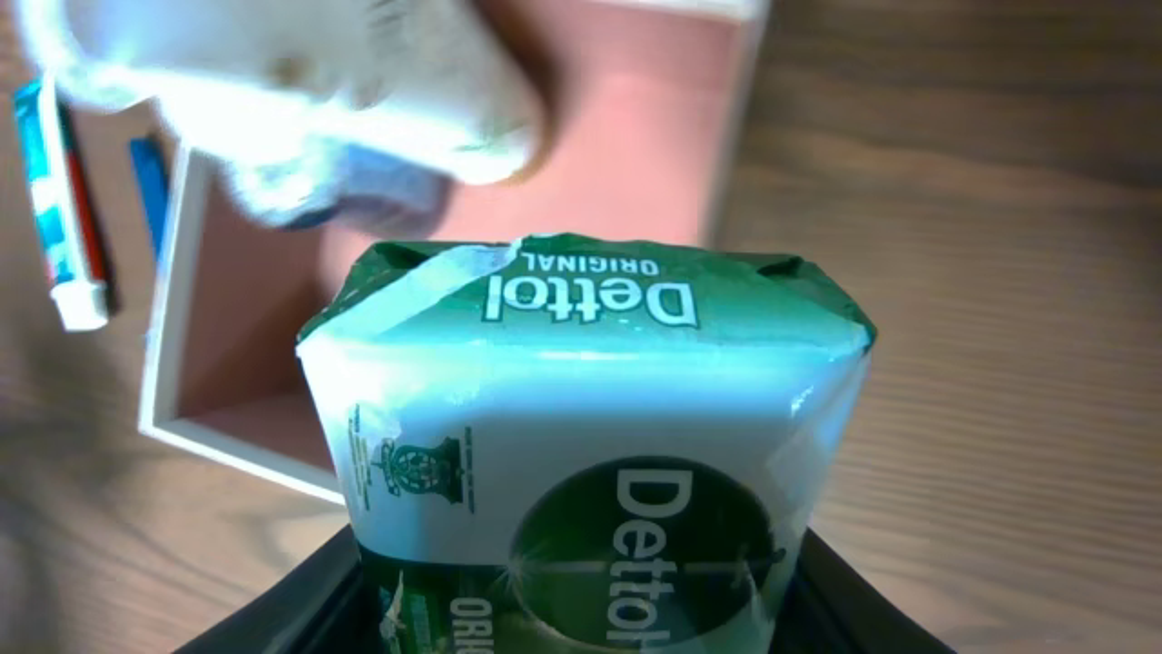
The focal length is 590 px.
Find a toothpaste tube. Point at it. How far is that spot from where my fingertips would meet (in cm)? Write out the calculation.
Where the fingertips would meet: at (574, 541), depth ~ 9.5 cm
Toothpaste tube: at (66, 226), depth ~ 31.6 cm
Ahead = object depth - fingertip depth = 31.6 - 9.5 = 22.1 cm
Right of the fingertips ~ -27.6 cm
Down from the fingertips ~ -8.8 cm
Distance = sqrt(ahead**2 + right**2 + down**2) = sqrt(22.1**2 + (-27.6)**2 + (-8.8)**2) = 36.4 cm
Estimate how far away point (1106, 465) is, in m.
0.245
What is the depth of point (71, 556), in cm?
35.4
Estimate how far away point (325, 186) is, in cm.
19.7
